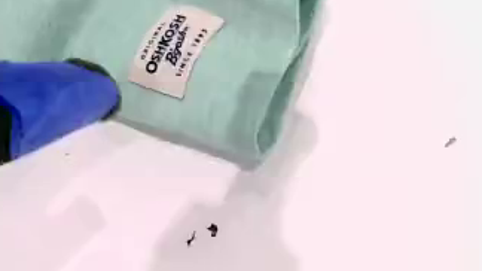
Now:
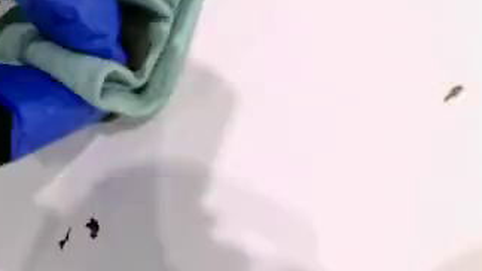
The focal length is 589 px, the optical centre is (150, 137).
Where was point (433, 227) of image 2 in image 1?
[442, 216]
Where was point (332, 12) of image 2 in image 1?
[377, 92]
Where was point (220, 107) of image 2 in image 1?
[305, 149]
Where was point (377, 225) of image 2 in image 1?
[409, 217]
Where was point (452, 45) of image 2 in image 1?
[449, 113]
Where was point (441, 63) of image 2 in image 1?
[443, 123]
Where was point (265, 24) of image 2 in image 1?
[334, 98]
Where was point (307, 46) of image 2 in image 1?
[361, 112]
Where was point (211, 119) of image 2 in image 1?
[299, 156]
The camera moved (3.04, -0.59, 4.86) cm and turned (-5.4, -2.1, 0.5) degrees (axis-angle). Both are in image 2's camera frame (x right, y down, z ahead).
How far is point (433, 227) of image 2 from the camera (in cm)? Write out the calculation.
In image 1: (442, 216)
Lens distortion: small
Corrected for the turn = (442, 216) rotated by (5.4, 2.1, -0.5) degrees = (467, 158)
Disparity in y = 158 - 227 = -69 px
Pixels from centre = 158 - 137 = 21 px
Depth = (focal length · move down - pixels from centre · move ahead) / disparity = (589 · (-0.59) - 21 · 4.86) / (-69) = (-347.51 - 102.06) / (-69) = -449.57 / (-69) = 6.5 cm
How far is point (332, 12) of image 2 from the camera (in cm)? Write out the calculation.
In image 1: (377, 92)
Lens distortion: small
Corrected for the turn = (377, 92) rotated by (5.4, 2.1, -0.5) degrees = (404, 32)
Disparity in x = 404 - 332 = 72 px
Pixels from centre = 404 - 150 = 254 px
Depth = (focal length · move right - pixels from centre · move ahead) / disparity = (589 · 3.04 - 254 · 4.86) / 72 = (1790.56 - 1234.44) / 72 = 556.12 / 72 = 7.7 cm
